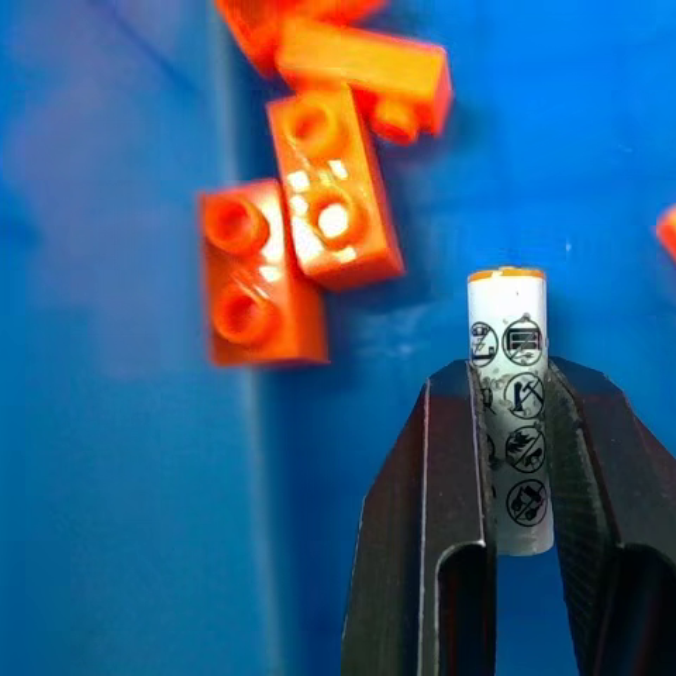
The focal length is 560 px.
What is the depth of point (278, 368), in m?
0.12
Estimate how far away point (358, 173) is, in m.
0.11
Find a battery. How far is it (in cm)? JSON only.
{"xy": [507, 296], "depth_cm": 9.9}
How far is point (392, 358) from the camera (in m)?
0.12
